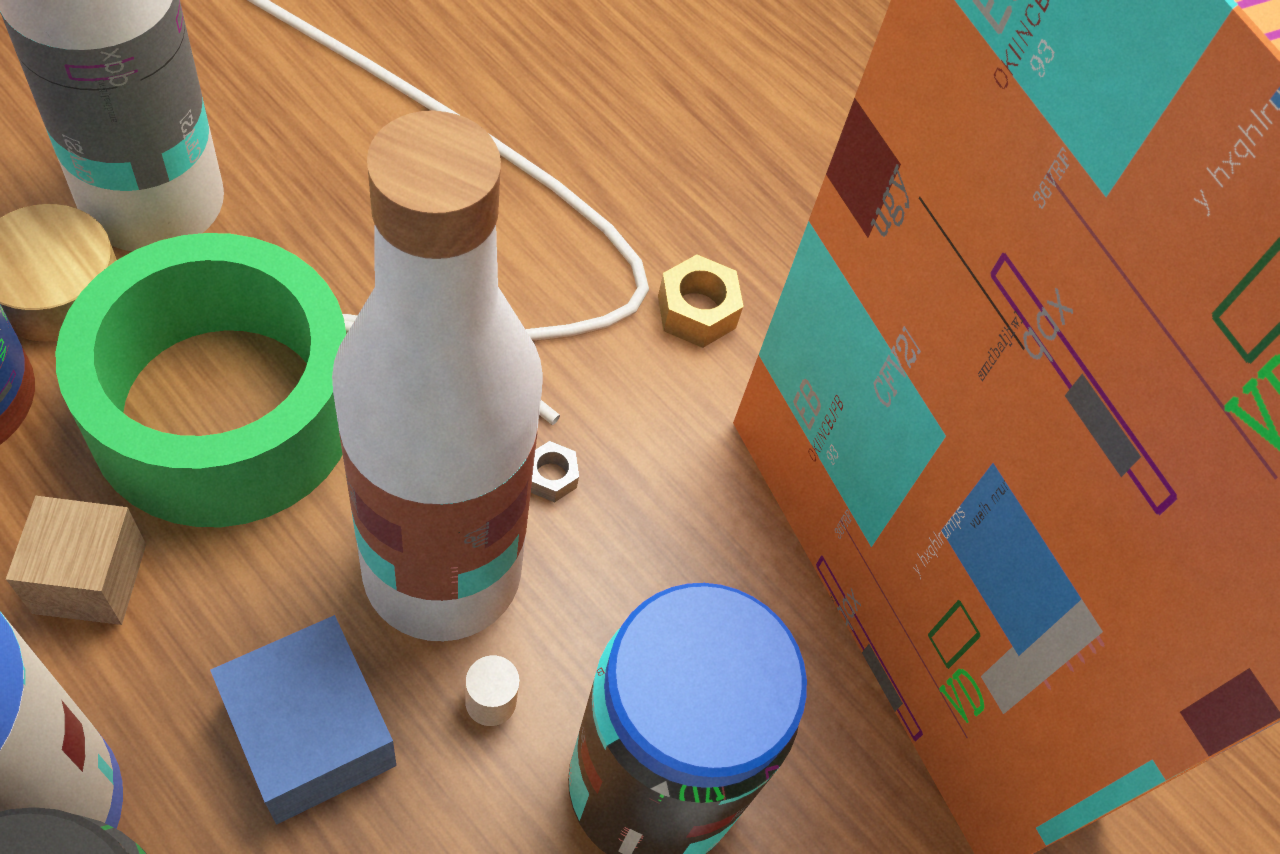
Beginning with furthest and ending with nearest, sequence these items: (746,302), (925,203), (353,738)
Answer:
(746,302) → (353,738) → (925,203)

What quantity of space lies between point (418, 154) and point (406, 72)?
0.341 meters

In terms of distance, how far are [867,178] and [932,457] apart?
88 mm

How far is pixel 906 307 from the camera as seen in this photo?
0.388 meters

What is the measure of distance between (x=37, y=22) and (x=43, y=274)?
0.108 metres

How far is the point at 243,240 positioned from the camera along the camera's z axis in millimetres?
499

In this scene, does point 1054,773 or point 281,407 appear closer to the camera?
point 1054,773

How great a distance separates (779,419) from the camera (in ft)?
1.633

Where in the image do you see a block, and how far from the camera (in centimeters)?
(305,718), 43.0 centimeters

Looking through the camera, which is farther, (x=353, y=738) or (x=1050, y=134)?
(x=353, y=738)

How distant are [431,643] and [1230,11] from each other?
33.9 centimetres

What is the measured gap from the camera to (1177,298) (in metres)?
0.285

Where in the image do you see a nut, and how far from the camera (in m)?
(563, 461), 0.518 m

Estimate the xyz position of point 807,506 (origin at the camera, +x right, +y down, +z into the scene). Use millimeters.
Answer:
(64, 30, 500)

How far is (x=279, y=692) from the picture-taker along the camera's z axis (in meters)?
0.433

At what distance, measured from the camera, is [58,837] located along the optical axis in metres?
0.320

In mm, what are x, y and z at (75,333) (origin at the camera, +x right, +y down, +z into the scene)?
(-203, -34, 471)

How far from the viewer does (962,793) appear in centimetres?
45.9

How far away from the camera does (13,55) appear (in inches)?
23.28
